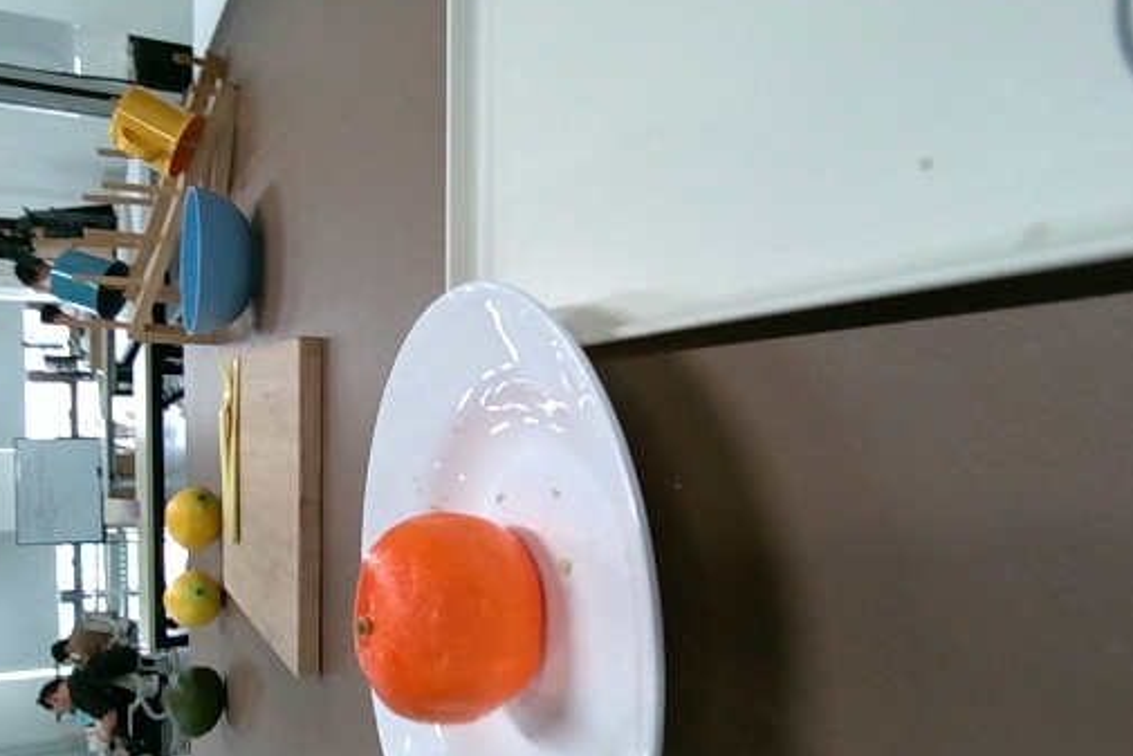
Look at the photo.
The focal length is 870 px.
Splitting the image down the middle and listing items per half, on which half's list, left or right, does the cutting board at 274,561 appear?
Left.
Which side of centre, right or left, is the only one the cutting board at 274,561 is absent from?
Right.
